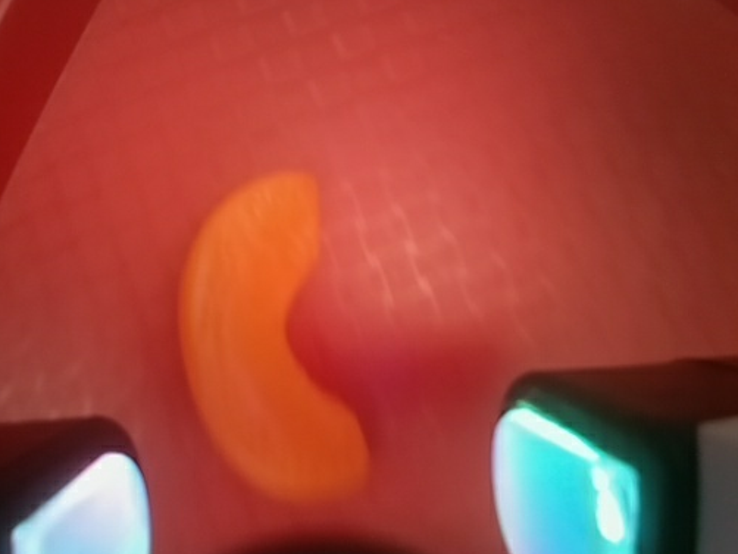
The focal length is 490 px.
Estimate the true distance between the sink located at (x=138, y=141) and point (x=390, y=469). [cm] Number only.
not in frame
distance camera the crescent located at (x=262, y=343)
[cm] Number only.
9.4
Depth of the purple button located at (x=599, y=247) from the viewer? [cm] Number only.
no purple button in this image
